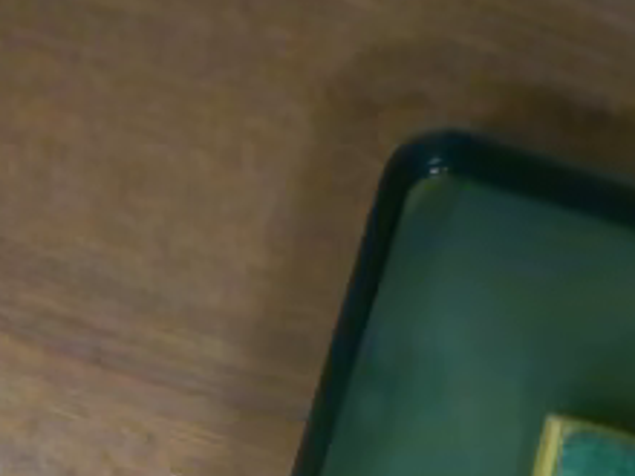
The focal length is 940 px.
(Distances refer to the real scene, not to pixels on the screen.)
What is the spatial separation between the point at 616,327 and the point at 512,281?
0.148ft

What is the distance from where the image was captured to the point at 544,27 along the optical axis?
15.08 inches

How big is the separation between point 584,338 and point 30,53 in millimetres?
249

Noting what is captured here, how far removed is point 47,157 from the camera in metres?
0.40

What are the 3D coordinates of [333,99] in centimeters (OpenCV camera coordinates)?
(0.8, -5.5, 38.7)

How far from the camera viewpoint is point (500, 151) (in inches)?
13.90

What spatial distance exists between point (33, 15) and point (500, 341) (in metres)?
0.23

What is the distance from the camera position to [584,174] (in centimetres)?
34.8

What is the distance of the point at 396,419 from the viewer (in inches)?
14.23

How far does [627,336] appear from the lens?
356 mm

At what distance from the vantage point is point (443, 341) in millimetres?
364

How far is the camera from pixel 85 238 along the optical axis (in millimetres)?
388

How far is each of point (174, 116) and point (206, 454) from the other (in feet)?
0.44

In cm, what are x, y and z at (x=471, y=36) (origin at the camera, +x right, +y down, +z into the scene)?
(6.5, -8.3, 38.5)

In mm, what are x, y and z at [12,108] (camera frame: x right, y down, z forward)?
(-118, -51, 399)

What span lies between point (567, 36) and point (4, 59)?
0.744 ft

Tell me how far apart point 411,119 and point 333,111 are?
32mm

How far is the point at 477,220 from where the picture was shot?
36.9 centimetres
